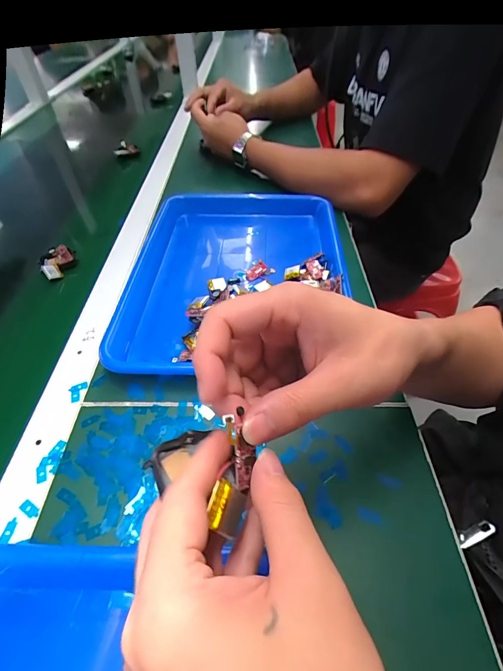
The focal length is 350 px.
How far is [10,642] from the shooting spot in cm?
21.0

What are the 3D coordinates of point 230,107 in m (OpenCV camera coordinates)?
(-0.040, -0.437, 0.663)

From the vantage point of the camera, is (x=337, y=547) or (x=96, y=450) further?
(x=96, y=450)

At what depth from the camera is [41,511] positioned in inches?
10.12

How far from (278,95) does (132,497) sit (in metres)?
0.992

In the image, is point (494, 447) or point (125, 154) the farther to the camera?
point (125, 154)

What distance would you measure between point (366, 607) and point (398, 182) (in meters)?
0.486

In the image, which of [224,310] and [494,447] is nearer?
[224,310]

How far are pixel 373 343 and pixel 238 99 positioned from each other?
706mm

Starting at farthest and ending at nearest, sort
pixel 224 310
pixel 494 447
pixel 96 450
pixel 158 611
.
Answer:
1. pixel 494 447
2. pixel 96 450
3. pixel 224 310
4. pixel 158 611

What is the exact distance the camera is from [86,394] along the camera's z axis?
0.325 metres

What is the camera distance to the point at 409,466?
0.905 feet

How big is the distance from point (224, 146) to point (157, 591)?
67.1cm

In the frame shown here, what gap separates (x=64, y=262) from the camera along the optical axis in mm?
453

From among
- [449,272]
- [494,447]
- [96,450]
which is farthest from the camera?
[449,272]

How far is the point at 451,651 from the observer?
0.204 metres

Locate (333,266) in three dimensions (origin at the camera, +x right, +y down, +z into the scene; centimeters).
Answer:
(10.2, -8.6, 42.6)

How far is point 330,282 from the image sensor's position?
39.6 cm

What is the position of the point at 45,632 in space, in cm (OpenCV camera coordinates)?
(-12.8, 18.4, 21.4)

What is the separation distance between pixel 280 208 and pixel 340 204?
0.305ft

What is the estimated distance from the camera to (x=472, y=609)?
0.216 metres

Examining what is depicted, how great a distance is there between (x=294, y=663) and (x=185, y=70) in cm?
115.2

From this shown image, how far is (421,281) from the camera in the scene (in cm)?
81.3
